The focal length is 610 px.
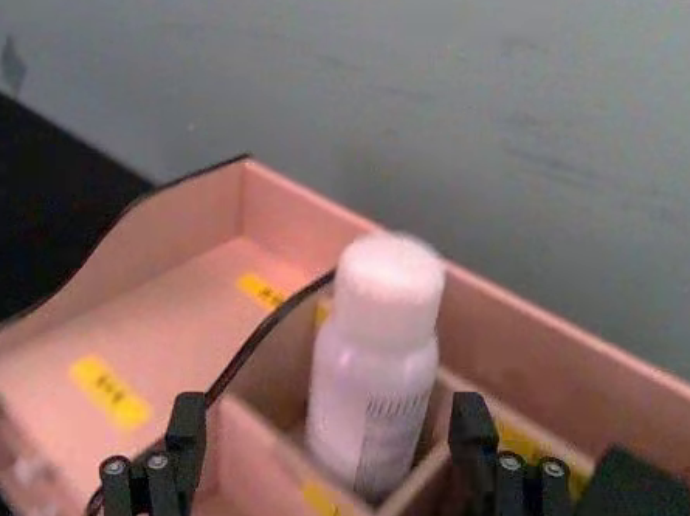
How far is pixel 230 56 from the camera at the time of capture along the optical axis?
1.527ft

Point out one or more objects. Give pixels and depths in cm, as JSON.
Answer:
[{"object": "tiered storage box", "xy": [157, 302], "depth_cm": 33.2}, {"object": "facial cleanser", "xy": [374, 366], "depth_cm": 20.5}]

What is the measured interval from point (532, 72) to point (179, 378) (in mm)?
242

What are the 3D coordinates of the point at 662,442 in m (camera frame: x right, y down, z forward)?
(0.128, 0.074, 0.260)

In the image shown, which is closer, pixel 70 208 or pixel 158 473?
pixel 158 473

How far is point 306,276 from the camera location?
0.37 m

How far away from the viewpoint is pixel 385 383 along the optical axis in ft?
0.68

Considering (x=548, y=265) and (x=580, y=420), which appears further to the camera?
(x=548, y=265)

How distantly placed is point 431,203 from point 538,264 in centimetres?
7.7

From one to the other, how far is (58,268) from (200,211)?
0.643 feet

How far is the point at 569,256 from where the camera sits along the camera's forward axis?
36.3cm

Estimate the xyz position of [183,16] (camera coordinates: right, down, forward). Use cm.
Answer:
(-13.2, -19.8, 47.9)

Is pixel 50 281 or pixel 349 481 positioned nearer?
pixel 349 481

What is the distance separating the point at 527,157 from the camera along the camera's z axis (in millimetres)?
352

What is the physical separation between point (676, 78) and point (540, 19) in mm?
71

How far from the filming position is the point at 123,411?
0.27m

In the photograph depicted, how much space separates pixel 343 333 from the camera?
20.7cm

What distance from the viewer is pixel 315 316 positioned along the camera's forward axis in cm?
28.8
